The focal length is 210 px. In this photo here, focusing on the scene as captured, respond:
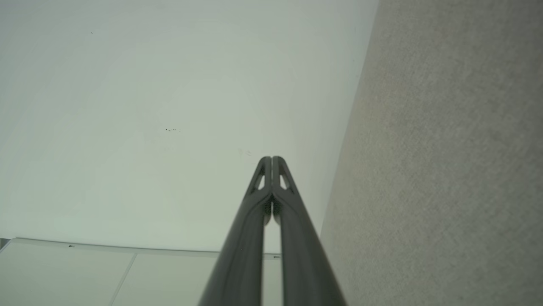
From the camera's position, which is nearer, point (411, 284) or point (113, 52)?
point (411, 284)

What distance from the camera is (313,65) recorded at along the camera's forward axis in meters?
0.482

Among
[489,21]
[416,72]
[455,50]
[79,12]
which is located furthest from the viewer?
[79,12]

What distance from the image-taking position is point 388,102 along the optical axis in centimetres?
22.9

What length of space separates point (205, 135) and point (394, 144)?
46.3 cm

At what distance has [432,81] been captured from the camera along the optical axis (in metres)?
0.166

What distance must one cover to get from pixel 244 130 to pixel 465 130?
46.4 centimetres

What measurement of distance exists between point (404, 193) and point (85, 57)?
67.5 centimetres

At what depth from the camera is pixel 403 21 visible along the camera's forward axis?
20.4cm

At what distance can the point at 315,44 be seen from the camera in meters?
0.463

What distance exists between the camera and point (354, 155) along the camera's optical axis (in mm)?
340

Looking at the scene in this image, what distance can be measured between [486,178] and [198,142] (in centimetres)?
56.1

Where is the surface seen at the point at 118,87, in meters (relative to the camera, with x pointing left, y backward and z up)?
(0.374, -0.496, 0.153)

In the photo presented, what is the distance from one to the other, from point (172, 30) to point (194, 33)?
0.153 ft

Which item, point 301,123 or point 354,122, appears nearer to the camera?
point 354,122

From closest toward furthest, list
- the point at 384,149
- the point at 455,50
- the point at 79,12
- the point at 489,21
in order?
the point at 489,21 < the point at 455,50 < the point at 384,149 < the point at 79,12

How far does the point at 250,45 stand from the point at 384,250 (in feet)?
1.491

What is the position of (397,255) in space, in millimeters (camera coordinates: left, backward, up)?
(-132, -212, -110)

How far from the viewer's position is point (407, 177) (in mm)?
198

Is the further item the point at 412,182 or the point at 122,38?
the point at 122,38

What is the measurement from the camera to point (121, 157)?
1.930ft

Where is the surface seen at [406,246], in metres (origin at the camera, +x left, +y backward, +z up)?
(-0.132, -0.199, -0.094)

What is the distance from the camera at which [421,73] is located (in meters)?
0.178
